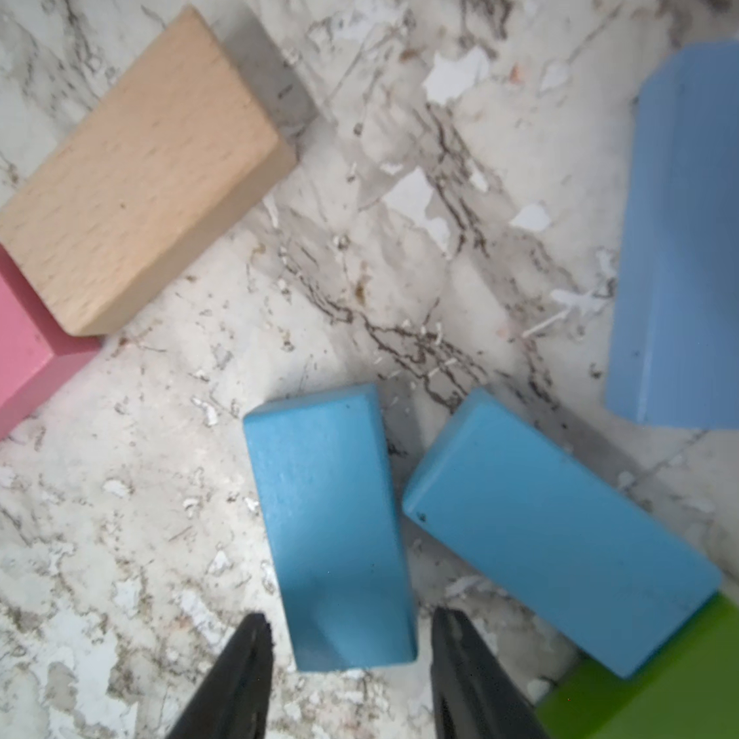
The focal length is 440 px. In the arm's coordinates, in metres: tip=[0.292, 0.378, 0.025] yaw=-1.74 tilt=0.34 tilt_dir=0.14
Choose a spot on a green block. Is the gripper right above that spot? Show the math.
Green block: pixel (689, 693)
Spot straight below the gripper: (346, 632)
Error right in the image ~ 0.070 m
Error up in the image ~ -0.005 m
Image right, in the arm's axes = (cos(yaw), sin(yaw)) = (cos(-1.74), sin(-1.74)) = (-0.168, -0.986)
Image up, in the arm's axes = (-sin(yaw), cos(yaw)) = (0.986, -0.168)
Move = error right * image right + error up * image up = 0.070 * (-0.168, -0.986) + (-0.005) * (0.986, -0.168) = (-0.017, -0.068) m
Target = tip + move = (0.292, 0.378) + (-0.017, -0.068) = (0.275, 0.310) m
Length of the move = sqrt((-0.017)**2 + (-0.068)**2) = 0.070 m
Lined up (within 0.02 m)? 0.070 >= 0.02, so no
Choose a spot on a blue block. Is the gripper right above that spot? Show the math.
Blue block: pixel (334, 523)
Spot straight below the gripper: (346, 632)
Error right in the image ~ -0.003 m
Error up in the image ~ 0.024 m
Image right, in the arm's axes = (cos(yaw), sin(yaw)) = (cos(-1.74), sin(-1.74)) = (-0.168, -0.986)
Image up, in the arm's axes = (-sin(yaw), cos(yaw)) = (0.986, -0.168)
Move = error right * image right + error up * image up = -0.003 * (-0.168, -0.986) + 0.024 * (0.986, -0.168) = (0.024, -0.001) m
Target = tip + move = (0.292, 0.378) + (0.024, -0.001) = (0.316, 0.377) m
Length of the move = sqrt(0.024**2 + (-0.001)**2) = 0.024 m
Lined up (within 0.02 m)? 0.024 >= 0.02, so no
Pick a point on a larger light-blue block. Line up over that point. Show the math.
Larger light-blue block: pixel (732, 232)
Spot straight below the gripper: (346, 632)
Error right in the image ~ 0.067 m
Error up in the image ~ 0.078 m
Image right, in the arm's axes = (cos(yaw), sin(yaw)) = (cos(-1.74), sin(-1.74)) = (-0.168, -0.986)
Image up, in the arm's axes = (-sin(yaw), cos(yaw)) = (0.986, -0.168)
Move = error right * image right + error up * image up = 0.067 * (-0.168, -0.986) + 0.078 * (0.986, -0.168) = (0.066, -0.079) m
Target = tip + move = (0.292, 0.378) + (0.066, -0.079) = (0.358, 0.299) m
Length of the move = sqrt(0.066**2 + (-0.079)**2) = 0.103 m
Lined up before the move (within 0.02 m)? 0.103 >= 0.02, so no
